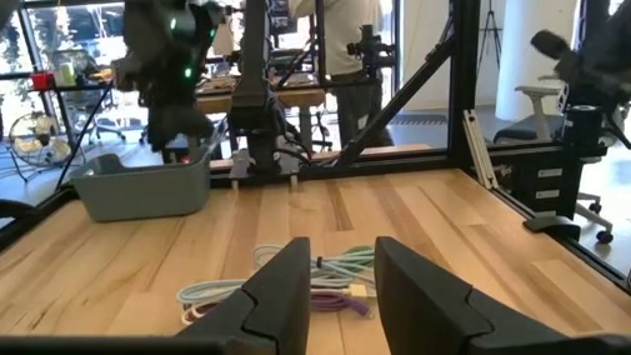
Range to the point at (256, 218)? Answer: 24.5in
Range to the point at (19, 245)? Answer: 22.8in
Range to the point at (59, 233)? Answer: 24.1in
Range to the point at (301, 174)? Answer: 30.2in
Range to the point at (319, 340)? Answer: 14.0in
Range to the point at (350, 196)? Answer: 26.6in
